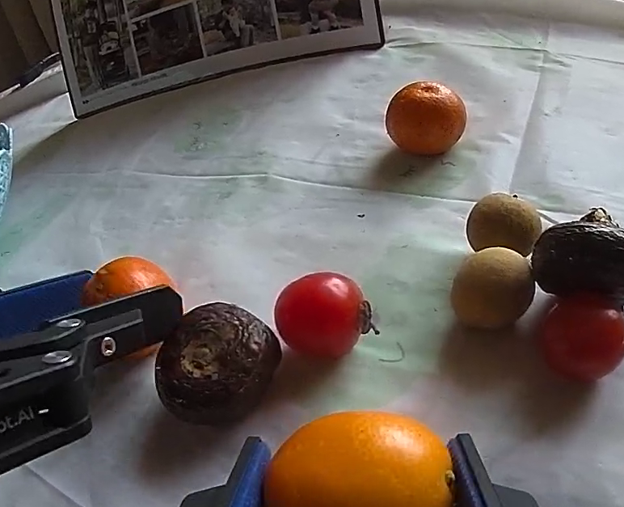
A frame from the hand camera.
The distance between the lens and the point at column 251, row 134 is 299 millimetres.
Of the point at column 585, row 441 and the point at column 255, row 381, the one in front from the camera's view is the point at column 585, row 441.
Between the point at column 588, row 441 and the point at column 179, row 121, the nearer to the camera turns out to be the point at column 588, row 441.
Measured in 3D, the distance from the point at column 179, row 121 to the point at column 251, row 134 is 83 millimetres.
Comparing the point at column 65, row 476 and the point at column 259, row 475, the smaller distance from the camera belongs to the point at column 259, row 475.
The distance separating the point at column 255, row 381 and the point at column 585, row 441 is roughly 100 millimetres.
